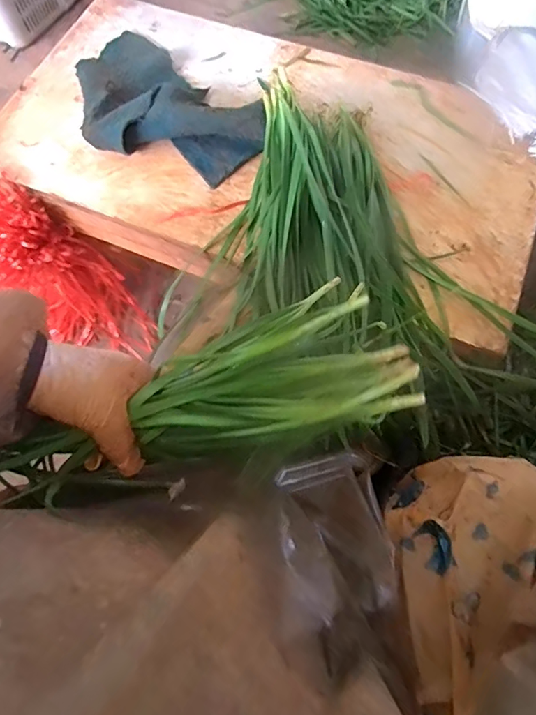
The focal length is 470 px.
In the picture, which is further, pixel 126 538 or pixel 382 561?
pixel 382 561

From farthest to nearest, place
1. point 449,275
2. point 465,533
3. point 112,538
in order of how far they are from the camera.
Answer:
1. point 449,275
2. point 465,533
3. point 112,538

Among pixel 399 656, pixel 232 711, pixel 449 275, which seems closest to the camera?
pixel 232 711

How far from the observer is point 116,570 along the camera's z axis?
0.295 m

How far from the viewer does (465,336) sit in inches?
21.74

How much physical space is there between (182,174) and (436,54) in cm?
94.9

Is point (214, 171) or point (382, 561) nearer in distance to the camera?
point (382, 561)

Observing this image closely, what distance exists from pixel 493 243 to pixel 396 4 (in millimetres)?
959

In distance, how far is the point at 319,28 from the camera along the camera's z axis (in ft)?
3.895

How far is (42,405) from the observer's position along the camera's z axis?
1.076 ft

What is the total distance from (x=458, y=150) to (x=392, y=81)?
0.534ft

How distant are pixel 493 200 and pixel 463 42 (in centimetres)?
84.8

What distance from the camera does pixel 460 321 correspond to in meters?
0.560

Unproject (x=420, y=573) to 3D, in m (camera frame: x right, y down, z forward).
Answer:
(0.136, 0.190, 0.436)

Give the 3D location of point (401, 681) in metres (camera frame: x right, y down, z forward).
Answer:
(0.104, 0.249, 0.387)

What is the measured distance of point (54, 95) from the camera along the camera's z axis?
0.704 meters

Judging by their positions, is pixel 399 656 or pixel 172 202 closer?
pixel 399 656

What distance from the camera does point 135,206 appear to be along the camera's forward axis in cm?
62.7

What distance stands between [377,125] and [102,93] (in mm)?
406

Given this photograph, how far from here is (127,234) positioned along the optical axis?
65.7 centimetres

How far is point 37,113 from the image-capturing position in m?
0.690

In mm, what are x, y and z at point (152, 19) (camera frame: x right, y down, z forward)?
(-197, -579, 760)

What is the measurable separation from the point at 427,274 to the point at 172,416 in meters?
0.381
